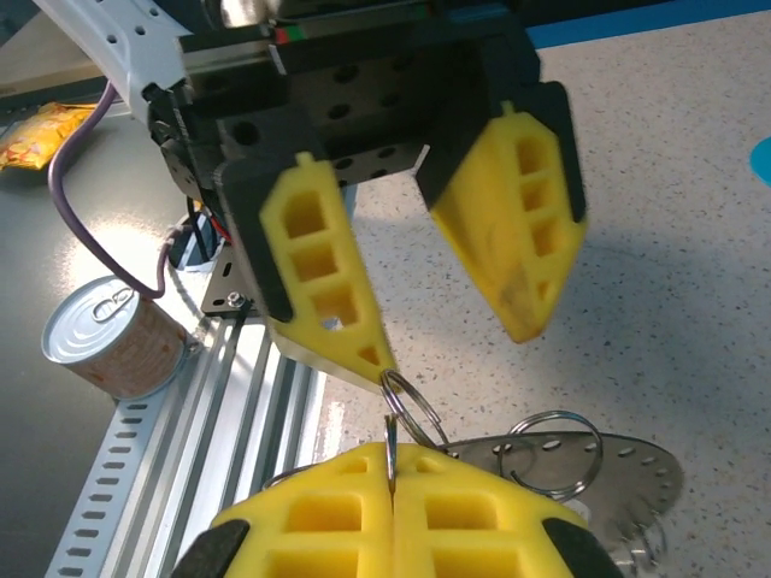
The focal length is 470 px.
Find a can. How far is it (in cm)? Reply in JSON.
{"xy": [109, 334], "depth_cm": 31.8}
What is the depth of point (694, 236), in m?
0.34
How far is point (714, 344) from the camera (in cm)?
29.0
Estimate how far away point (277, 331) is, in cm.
11.0
